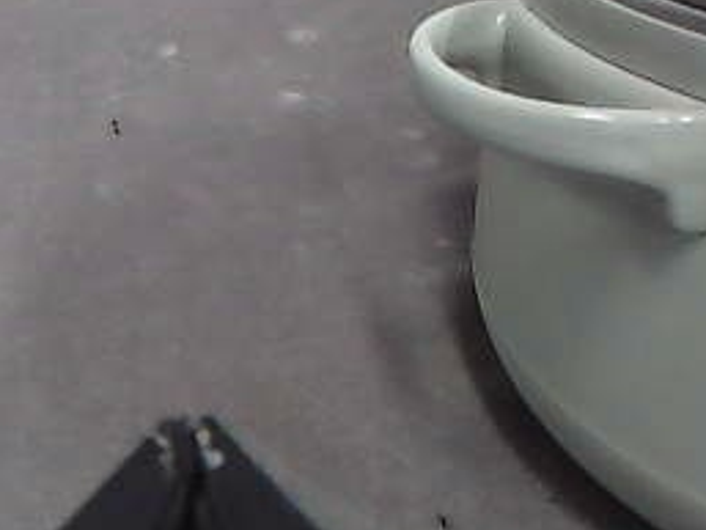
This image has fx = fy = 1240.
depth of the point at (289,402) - 359 mm
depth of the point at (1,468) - 336 mm
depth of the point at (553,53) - 264 mm
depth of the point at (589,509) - 323 mm
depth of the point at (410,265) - 419 mm
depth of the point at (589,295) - 277 mm
